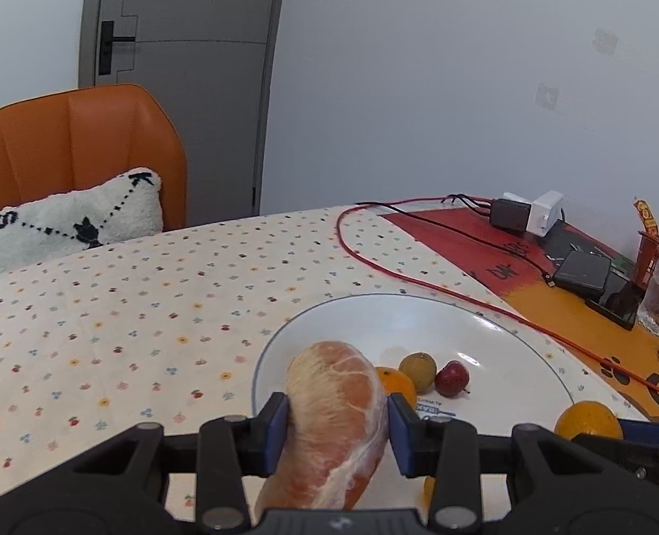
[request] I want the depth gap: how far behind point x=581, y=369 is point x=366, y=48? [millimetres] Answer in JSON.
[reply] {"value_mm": 904}
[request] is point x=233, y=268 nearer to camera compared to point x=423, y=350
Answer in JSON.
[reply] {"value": false}
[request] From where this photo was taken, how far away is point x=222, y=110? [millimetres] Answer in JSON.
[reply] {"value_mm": 1740}
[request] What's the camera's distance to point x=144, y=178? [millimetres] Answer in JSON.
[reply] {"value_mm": 728}
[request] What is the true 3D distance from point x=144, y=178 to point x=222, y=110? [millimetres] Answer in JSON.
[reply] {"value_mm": 1169}
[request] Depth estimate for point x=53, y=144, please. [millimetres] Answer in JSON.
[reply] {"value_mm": 656}
